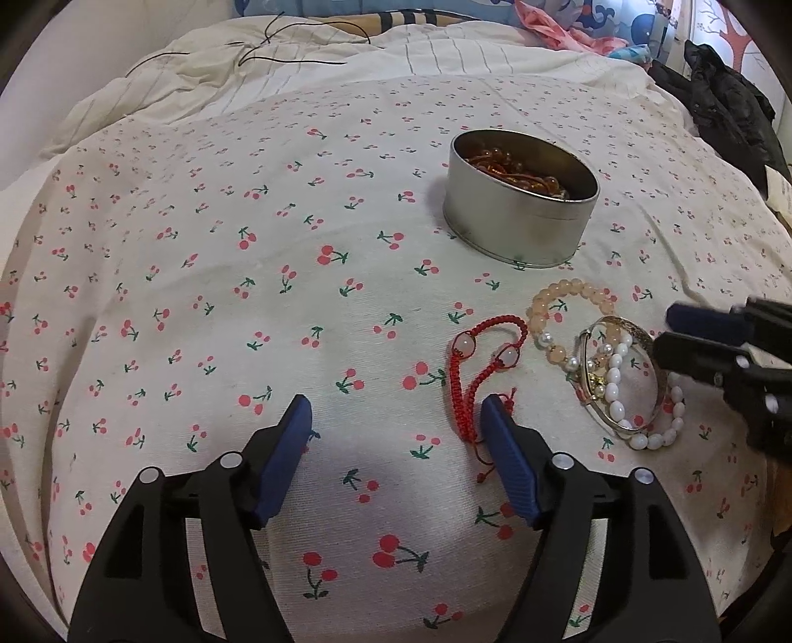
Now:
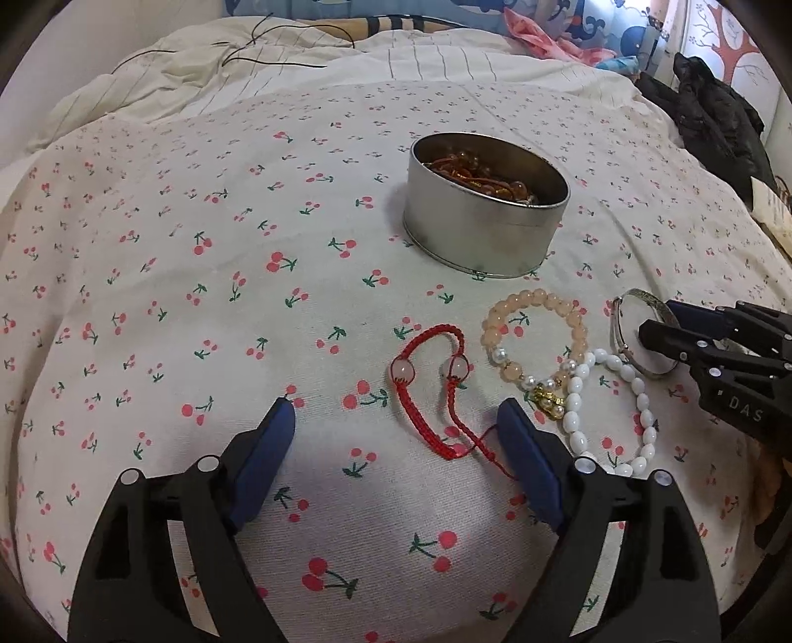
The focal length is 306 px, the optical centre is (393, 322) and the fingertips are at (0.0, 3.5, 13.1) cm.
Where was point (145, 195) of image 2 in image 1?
[177, 193]
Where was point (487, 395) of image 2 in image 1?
[536, 375]
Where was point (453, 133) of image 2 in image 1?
[485, 130]
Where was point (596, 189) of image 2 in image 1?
[619, 181]
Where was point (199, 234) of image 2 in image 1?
[243, 229]
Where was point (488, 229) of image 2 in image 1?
[526, 222]
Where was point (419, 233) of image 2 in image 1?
[460, 226]
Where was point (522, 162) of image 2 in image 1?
[551, 157]
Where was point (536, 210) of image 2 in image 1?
[570, 205]
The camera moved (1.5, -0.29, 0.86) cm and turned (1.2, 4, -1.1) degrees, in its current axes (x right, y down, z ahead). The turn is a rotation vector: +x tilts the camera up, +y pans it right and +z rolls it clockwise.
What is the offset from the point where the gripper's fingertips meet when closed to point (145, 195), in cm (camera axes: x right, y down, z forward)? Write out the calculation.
Same point in image 1: (177, 193)
Lens distortion: too large to triangulate
Depth ≈ 18.3 cm
Right of the camera ≈ -21.7 cm
Down from the camera ≈ -11.1 cm
From the fingertips = (right, down, depth) − fingertips = (-21.7, -11.1, 18.3) − (0.0, 3.5, 13.1) = (-21.7, -14.6, 5.2) cm
Between the fingers? no
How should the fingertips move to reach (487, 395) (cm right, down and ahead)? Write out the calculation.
Same point in image 1: (536, 375)
Lens distortion: too large to triangulate
Depth ≈ 12.1 cm
Right of the camera ≈ 3.9 cm
Down from the camera ≈ 3.1 cm
From the fingertips = (right, down, depth) − fingertips = (3.9, 3.1, 12.1) − (0.0, 3.5, 13.1) = (3.9, -0.4, -1.0) cm
Between the fingers? maybe
